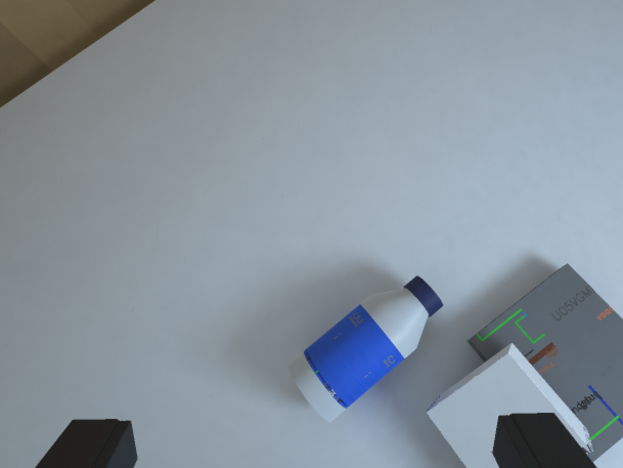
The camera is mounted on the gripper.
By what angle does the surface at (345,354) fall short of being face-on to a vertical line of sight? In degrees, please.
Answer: 3°.
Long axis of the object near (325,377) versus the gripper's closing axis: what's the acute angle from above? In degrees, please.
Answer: 37°.
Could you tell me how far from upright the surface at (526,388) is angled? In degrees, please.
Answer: 68°.
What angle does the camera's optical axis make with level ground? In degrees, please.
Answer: 70°.
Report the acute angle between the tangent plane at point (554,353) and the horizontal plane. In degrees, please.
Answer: 0°.
